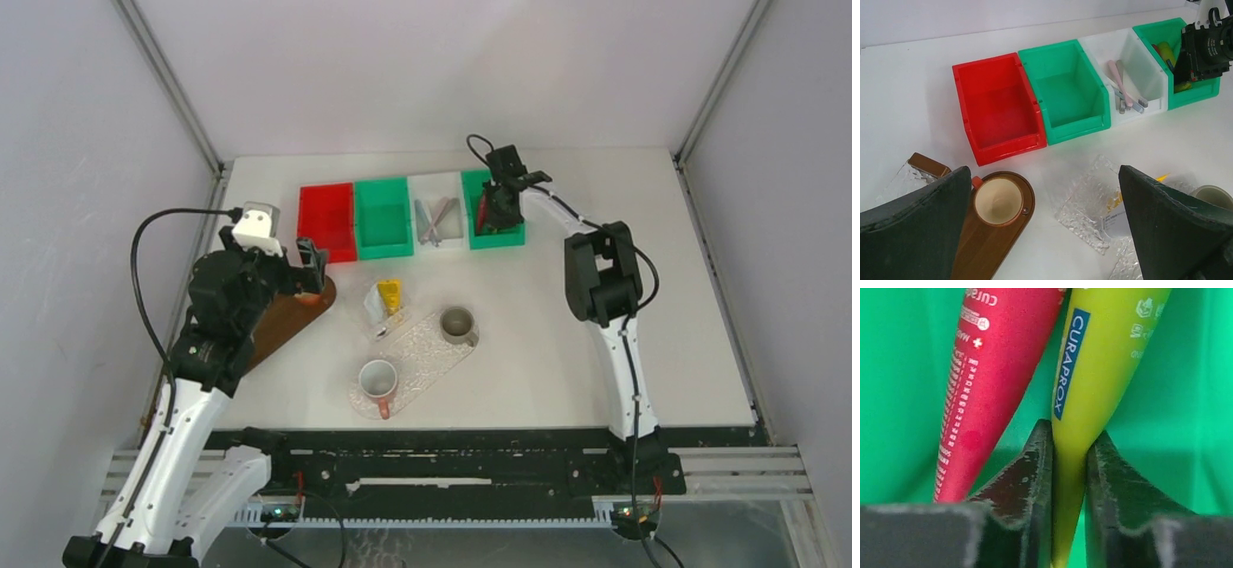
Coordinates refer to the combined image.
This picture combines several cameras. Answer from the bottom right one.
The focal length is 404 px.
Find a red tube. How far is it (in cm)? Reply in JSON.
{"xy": [1003, 297], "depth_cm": 11.1}
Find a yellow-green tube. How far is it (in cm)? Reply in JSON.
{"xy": [1116, 297], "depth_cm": 10.7}
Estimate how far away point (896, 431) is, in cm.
12.5
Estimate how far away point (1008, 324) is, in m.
0.11
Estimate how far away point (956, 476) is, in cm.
12.0
